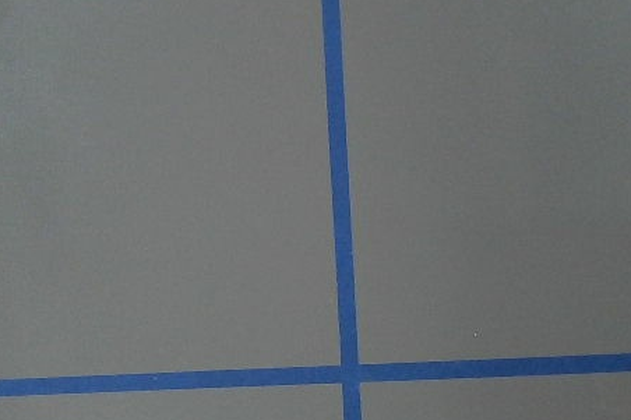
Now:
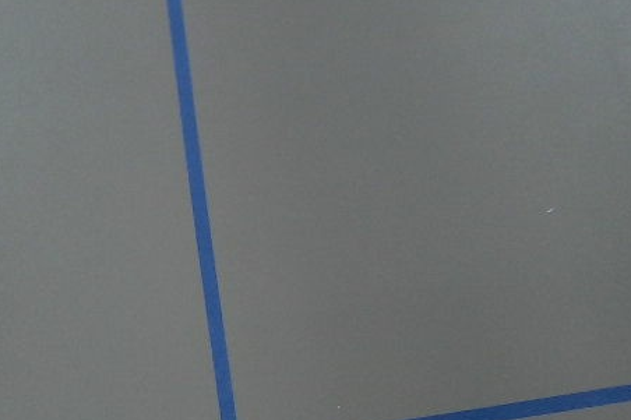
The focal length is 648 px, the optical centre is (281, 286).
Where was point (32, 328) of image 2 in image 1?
[138, 210]
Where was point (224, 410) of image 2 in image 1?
[345, 324]
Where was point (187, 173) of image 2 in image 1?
[329, 48]
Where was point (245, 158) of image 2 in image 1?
[399, 36]
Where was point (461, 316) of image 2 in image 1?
out of view
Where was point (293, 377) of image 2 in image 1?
[428, 295]
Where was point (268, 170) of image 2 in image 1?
[425, 53]
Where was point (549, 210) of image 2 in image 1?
out of view
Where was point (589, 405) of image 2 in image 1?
out of view
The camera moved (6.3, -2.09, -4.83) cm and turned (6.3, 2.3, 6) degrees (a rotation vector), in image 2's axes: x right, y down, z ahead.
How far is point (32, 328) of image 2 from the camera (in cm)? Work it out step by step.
Same point in image 1: (138, 210)
Lens distortion: small
With the camera's turn undone = (138, 210) rotated by (-6.3, -2.3, -6) degrees = (108, 298)
Disparity in x = 108 − 32 = 76 px
Pixels from centre = 108 − 281 = -173 px
Depth = (focal length × move right − pixels from centre × move ahead) ÷ disparity = (648 × 6.3 − (-173) × (-4.83)) ÷ 76 = (4082.4 − 835.59) ÷ 76 = 3246.81 ÷ 76 = 42.7 cm
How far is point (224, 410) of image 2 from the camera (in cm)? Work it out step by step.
Same point in image 1: (345, 324)
Lens distortion: small
With the camera's turn undone = (345, 324) rotated by (-6.3, -2.3, -6) degrees = (327, 390)
Disparity in x = 327 − 224 = 103 px
Pixels from centre = 327 − 281 = 46 px
Depth = (focal length × move right − pixels from centre × move ahead) ÷ disparity = (648 × 6.3 − 46 × (-4.83)) ÷ 103 = (4082.4 − (-222.18)) ÷ 103 = 4304.58 ÷ 103 = 41.8 cm
